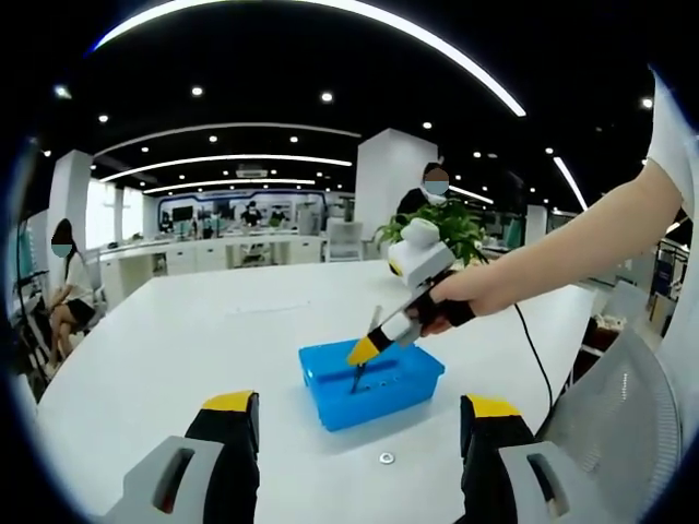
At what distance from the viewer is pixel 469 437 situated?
2.79 inches

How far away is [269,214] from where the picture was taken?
15.360 ft

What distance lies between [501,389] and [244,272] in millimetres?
1023

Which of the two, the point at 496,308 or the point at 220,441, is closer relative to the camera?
the point at 220,441

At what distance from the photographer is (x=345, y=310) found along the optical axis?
1.955ft

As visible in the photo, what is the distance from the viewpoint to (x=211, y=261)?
220.0 cm

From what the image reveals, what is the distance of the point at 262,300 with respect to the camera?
62.4cm

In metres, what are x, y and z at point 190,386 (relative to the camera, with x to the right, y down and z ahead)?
(-0.254, 0.152, 0.246)

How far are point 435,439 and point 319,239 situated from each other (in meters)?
2.825

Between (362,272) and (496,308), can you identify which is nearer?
(496,308)

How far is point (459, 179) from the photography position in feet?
14.257

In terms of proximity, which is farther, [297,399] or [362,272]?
[362,272]

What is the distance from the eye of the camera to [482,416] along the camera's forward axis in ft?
0.253

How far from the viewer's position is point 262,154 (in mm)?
4125

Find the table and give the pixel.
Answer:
[186, 338]

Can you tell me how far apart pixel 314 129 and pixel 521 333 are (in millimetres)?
4089

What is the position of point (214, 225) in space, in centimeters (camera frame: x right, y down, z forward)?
(-339.3, -136.6, 440.5)

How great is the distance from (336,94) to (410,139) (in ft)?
4.466

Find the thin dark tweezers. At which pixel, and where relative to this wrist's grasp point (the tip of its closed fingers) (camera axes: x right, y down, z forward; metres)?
(359, 374), offset (-0.006, 0.074, 0.204)
